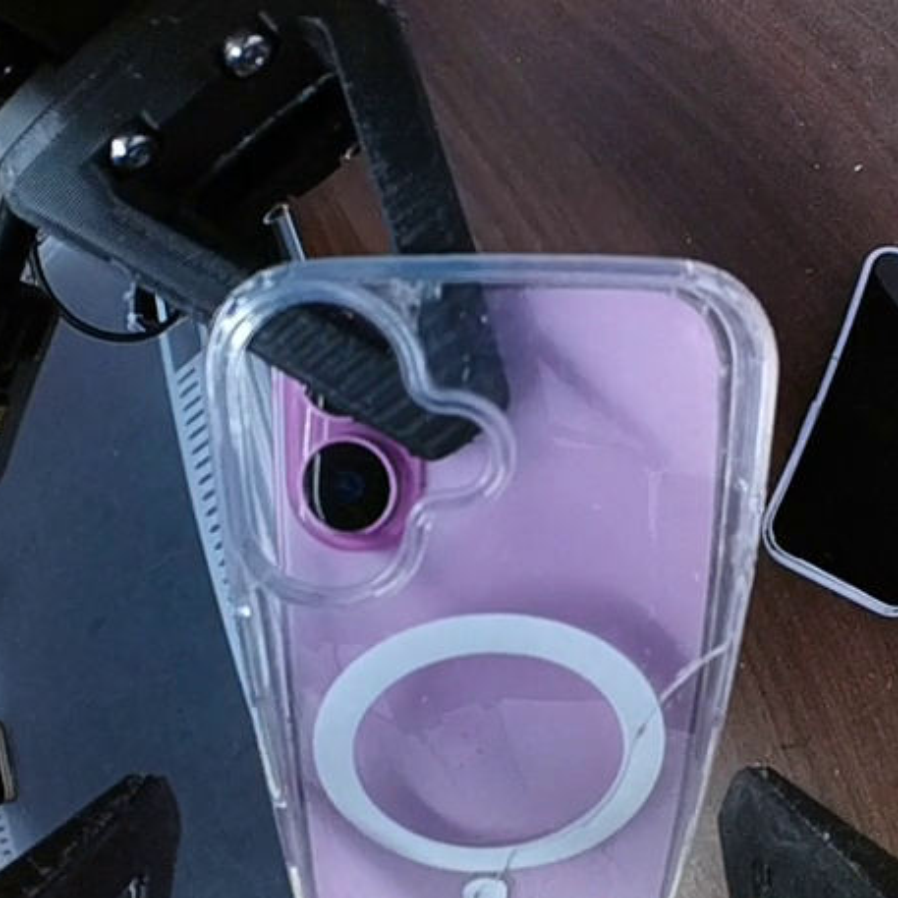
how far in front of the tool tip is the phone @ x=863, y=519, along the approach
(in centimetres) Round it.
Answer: 14
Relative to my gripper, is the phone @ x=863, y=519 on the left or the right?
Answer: right
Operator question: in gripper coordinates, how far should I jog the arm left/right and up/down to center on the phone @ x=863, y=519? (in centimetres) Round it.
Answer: right 17 / down 2
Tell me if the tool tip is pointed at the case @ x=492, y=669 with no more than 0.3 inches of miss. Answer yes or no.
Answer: no
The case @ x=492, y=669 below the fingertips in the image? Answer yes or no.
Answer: no
